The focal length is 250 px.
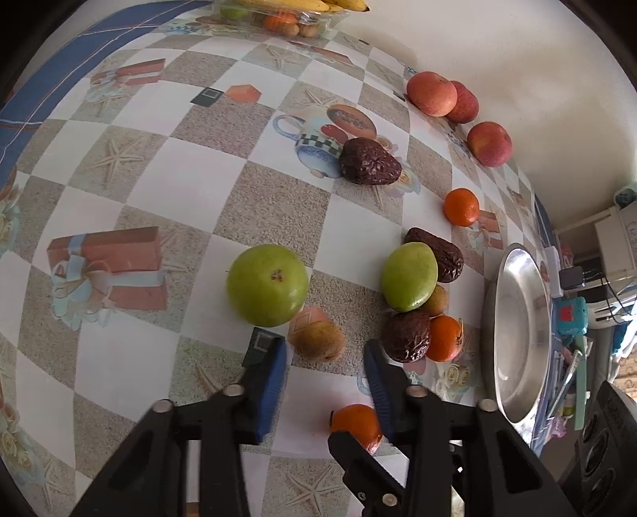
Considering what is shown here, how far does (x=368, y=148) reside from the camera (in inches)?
6.09

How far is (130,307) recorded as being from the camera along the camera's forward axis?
0.105m

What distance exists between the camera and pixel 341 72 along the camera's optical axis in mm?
211

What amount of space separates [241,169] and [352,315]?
0.405ft

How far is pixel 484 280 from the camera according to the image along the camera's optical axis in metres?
0.235

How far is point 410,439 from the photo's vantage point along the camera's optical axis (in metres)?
0.063

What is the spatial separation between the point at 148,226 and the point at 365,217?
151mm

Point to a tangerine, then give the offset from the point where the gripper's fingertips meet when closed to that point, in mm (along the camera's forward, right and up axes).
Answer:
(444, 337), offset (26, 87, -7)

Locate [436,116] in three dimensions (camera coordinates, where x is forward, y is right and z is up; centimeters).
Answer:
(26.1, 16.1, 23.0)

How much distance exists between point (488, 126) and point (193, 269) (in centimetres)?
41.9

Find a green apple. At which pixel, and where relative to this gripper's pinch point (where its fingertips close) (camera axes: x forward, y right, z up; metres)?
(266,284), offset (-0.038, -0.021, 0.033)

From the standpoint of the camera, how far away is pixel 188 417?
0.064 metres

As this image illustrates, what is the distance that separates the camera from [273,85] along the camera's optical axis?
6.71 inches

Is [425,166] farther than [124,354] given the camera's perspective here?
Yes

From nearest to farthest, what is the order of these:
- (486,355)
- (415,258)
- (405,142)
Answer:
(415,258)
(486,355)
(405,142)

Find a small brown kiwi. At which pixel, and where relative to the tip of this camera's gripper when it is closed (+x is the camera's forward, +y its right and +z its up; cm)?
(318,340), offset (-0.6, -0.2, 0.3)

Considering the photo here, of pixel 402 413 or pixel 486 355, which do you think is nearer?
pixel 402 413

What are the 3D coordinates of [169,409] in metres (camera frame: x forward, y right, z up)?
(0.062, -0.051, -0.043)

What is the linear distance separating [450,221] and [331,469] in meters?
0.242

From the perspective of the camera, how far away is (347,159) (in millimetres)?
159
